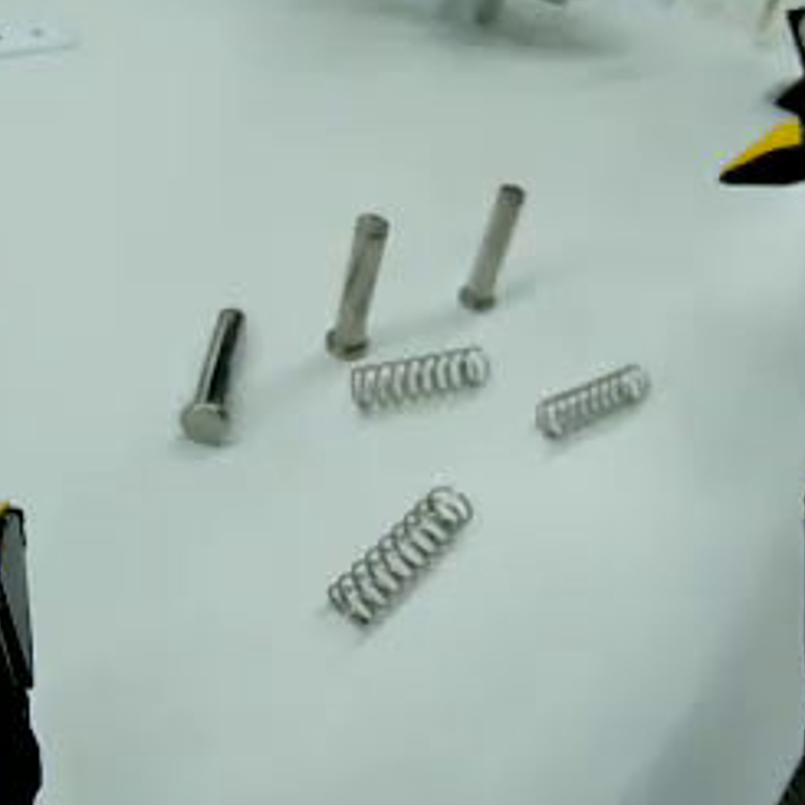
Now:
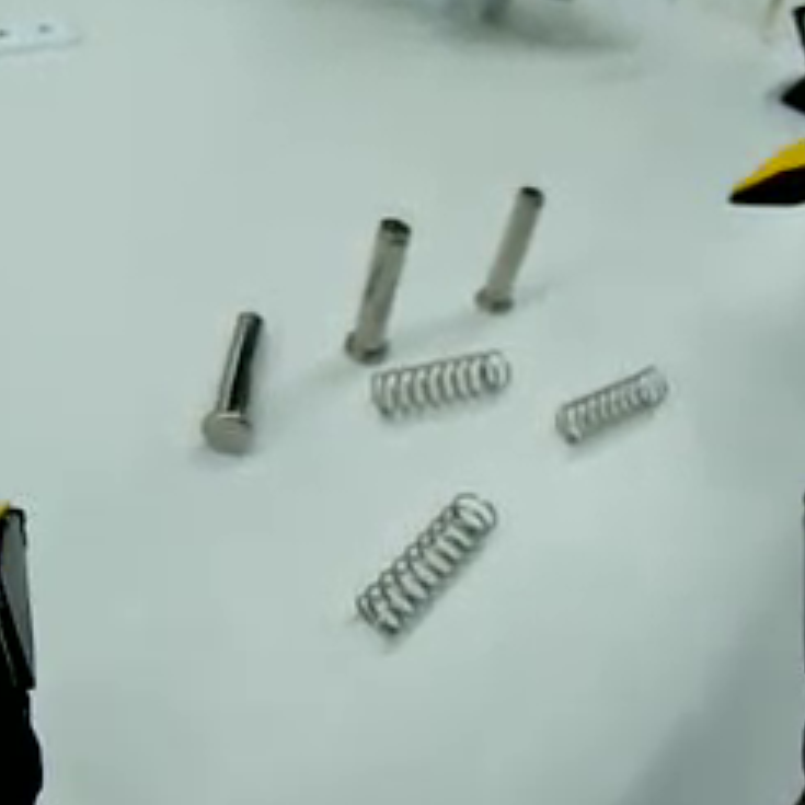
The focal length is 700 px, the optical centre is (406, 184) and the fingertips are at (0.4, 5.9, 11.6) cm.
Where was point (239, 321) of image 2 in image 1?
[221, 317]
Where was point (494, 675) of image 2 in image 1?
[469, 668]
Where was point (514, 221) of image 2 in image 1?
[495, 219]
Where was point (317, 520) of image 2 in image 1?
[293, 512]
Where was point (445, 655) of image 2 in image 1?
[424, 649]
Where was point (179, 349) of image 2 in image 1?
[161, 345]
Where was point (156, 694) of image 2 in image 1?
[134, 681]
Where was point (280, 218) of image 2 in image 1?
[264, 217]
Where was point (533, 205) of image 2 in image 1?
[514, 202]
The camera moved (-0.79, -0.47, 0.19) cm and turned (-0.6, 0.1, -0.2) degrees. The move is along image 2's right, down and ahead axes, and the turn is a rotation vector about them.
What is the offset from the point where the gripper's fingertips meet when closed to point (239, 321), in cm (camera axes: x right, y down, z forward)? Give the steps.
Same point in image 1: (221, 317)
Lens distortion: too large to triangulate
Depth by eye ≈ 25.2 cm
Right of the camera ≈ -6.2 cm
Down from the camera ≈ 5.1 cm
Offset = (right, down, depth) - fingertips = (-6.2, 5.1, 25.2) - (0.4, 5.9, 11.6) = (-6.6, -0.8, 13.6) cm
Is that point where the fingertips would close? no
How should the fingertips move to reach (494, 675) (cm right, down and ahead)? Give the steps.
Same point in image 1: (469, 668)
Lens distortion: too large to triangulate
Depth by eye ≈ 16.0 cm
Right of the camera ≈ 2.5 cm
Down from the camera ≈ 13.8 cm
Offset = (right, down, depth) - fingertips = (2.5, 13.8, 16.0) - (0.4, 5.9, 11.6) = (2.1, 7.9, 4.4) cm
Is that point where the fingertips would close? no
